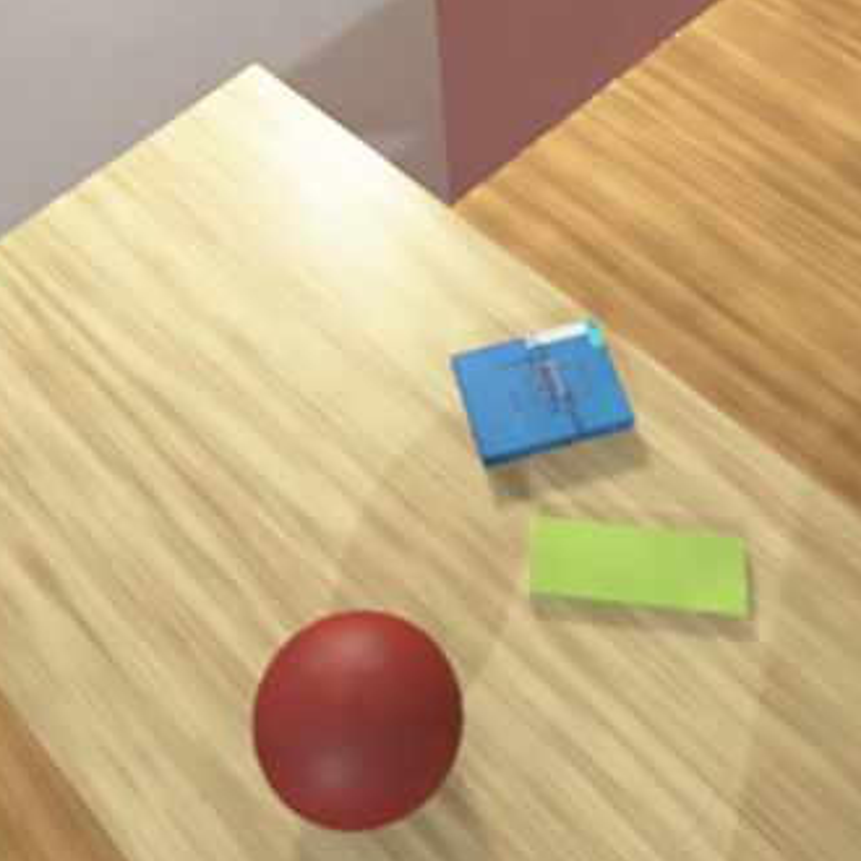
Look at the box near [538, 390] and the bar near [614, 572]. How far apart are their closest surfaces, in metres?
0.027 metres
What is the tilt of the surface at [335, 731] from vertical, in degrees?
78 degrees
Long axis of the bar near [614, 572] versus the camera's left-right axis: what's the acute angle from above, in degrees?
8 degrees
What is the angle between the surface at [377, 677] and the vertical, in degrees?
68 degrees
